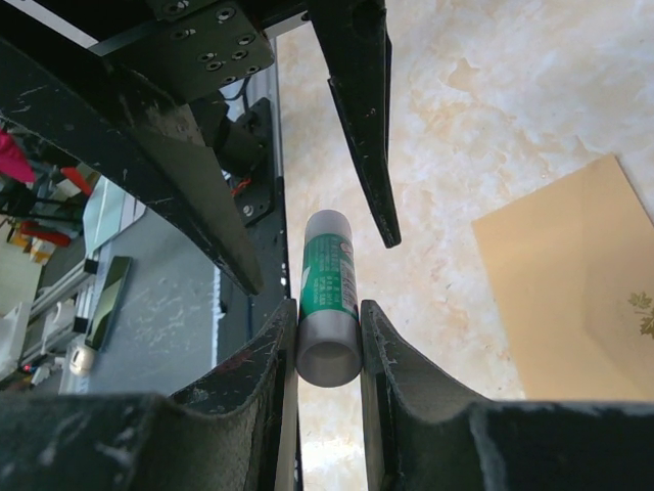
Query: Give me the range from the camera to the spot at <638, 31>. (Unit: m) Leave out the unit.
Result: 0.31
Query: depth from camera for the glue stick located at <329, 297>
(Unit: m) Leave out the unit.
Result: 0.13
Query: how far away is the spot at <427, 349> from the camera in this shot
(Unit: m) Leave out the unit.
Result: 0.35
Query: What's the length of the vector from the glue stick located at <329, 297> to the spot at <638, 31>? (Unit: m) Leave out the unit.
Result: 0.34
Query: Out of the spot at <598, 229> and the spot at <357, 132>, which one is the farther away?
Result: spot at <598, 229>
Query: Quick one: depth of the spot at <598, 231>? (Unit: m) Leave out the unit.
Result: 0.29
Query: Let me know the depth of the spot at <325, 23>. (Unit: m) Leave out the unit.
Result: 0.10
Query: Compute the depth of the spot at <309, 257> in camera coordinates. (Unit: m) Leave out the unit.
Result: 0.16
